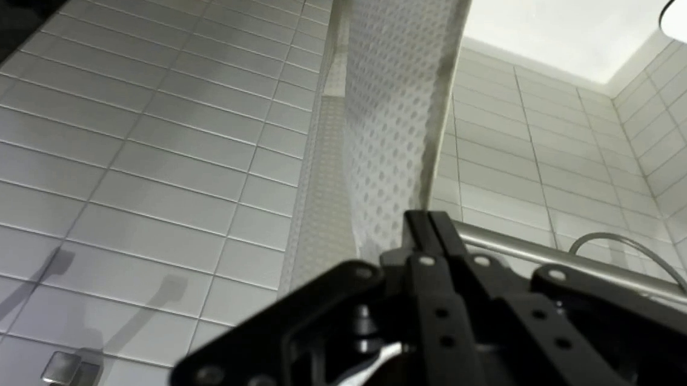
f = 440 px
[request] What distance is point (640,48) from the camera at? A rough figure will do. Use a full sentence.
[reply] In this image, the depth of point (640,48) is roughly 56 in.
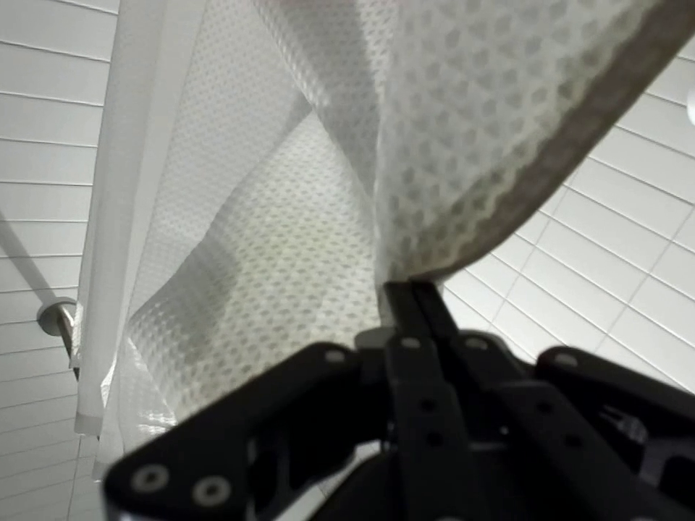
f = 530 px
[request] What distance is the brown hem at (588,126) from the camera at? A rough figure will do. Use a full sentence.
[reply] In this image, the depth of the brown hem at (588,126) is roughly 6 in.
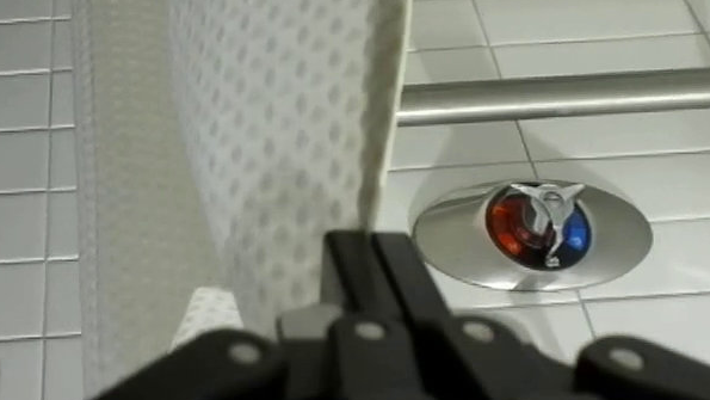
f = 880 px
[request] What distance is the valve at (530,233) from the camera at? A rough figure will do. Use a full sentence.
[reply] In this image, the depth of the valve at (530,233) is roughly 31 in.
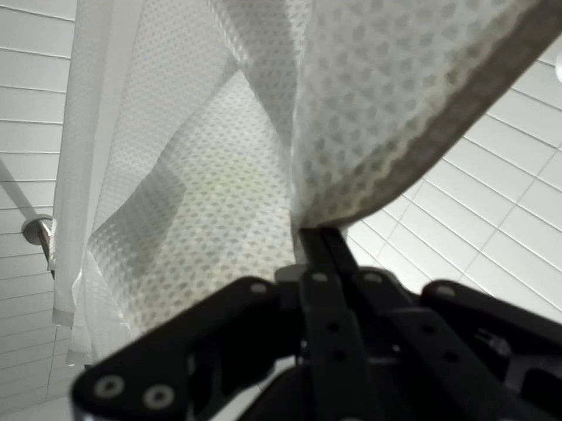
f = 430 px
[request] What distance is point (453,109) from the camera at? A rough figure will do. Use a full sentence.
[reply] In this image, the depth of point (453,109) is roughly 6 in.
